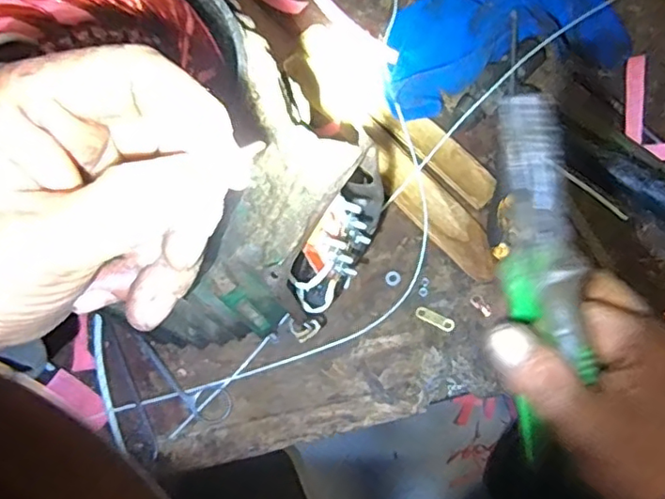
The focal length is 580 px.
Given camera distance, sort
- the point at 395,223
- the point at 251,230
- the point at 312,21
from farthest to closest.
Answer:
the point at 312,21
the point at 395,223
the point at 251,230

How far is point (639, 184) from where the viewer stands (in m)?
0.47

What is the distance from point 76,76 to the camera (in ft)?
0.70

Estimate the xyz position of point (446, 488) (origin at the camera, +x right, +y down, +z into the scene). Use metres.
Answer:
(0.196, 0.414, 0.949)

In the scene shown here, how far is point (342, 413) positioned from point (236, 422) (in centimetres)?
8.6

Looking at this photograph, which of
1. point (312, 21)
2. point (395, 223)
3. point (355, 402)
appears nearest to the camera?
point (355, 402)

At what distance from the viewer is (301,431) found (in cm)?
46.7

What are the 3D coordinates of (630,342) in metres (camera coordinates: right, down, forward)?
(0.131, 0.041, 0.235)

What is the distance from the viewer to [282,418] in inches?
18.54

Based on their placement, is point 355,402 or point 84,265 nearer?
point 84,265

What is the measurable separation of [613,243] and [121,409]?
43.5 cm

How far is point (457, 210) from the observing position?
507 millimetres

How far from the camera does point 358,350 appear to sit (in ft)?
1.58

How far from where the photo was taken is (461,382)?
1.525ft

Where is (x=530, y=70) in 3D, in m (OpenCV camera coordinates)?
(0.194, -0.173, 0.564)

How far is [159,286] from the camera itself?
236 mm

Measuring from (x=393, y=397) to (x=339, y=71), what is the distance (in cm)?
31.8

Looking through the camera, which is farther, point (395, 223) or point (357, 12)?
point (357, 12)

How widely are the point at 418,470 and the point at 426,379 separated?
1.919ft

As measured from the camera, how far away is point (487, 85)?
0.53 metres

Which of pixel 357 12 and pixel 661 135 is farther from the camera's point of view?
pixel 357 12

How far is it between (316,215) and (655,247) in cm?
31.6

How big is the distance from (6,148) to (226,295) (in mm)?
178
